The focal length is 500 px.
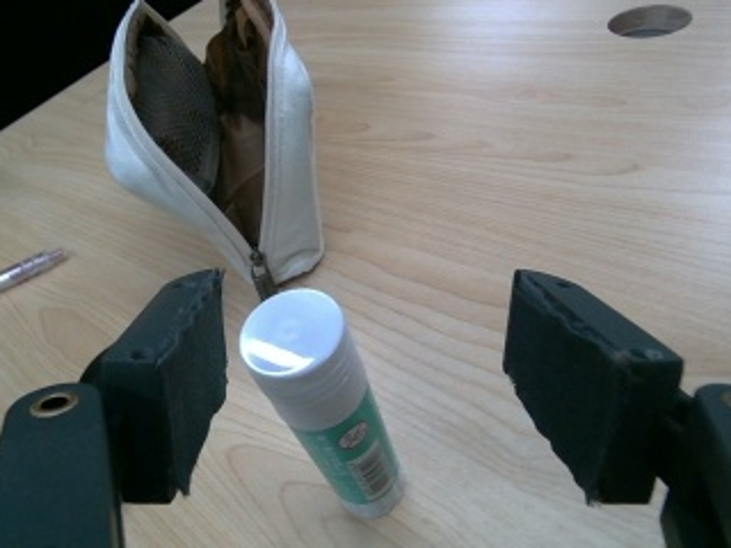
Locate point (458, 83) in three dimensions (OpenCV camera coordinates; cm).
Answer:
(6.5, -13.7, 36.1)

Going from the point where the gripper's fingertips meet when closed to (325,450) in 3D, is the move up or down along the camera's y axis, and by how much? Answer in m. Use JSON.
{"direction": "down", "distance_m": 0.041}

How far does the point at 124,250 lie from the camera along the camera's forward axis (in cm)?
31.1

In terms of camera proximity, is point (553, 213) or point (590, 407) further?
point (553, 213)

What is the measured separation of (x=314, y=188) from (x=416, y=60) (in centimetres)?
22.4

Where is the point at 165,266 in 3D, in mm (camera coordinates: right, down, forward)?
(-121, -5, 292)

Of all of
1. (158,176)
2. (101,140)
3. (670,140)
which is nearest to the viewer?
(158,176)

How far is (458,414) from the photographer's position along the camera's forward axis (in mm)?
194

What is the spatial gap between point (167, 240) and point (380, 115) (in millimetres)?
171

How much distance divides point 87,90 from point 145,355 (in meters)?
0.580

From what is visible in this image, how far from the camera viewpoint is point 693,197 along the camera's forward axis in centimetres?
24.4

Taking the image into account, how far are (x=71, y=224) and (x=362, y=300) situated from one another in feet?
0.796

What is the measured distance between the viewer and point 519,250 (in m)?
0.244

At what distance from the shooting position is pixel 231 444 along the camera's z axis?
0.204 meters

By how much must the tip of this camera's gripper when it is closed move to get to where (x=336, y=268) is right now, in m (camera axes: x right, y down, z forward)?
(-0.015, -0.009, 0.148)

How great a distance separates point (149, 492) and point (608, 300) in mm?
198

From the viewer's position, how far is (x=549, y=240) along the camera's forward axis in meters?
0.243

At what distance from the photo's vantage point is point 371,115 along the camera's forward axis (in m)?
0.358

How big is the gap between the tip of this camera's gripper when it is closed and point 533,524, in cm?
10.5

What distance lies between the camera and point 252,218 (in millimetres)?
232

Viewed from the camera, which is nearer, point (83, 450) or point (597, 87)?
point (83, 450)

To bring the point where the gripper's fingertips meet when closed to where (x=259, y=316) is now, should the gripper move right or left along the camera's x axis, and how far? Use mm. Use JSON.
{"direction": "left", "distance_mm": 25}

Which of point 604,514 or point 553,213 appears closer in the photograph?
point 604,514

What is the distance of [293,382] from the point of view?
0.354 feet

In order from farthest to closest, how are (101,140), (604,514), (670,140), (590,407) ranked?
(101,140) → (670,140) → (604,514) → (590,407)

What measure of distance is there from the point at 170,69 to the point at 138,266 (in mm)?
128

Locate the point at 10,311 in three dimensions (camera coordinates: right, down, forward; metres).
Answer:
(-0.223, 0.024, 0.294)
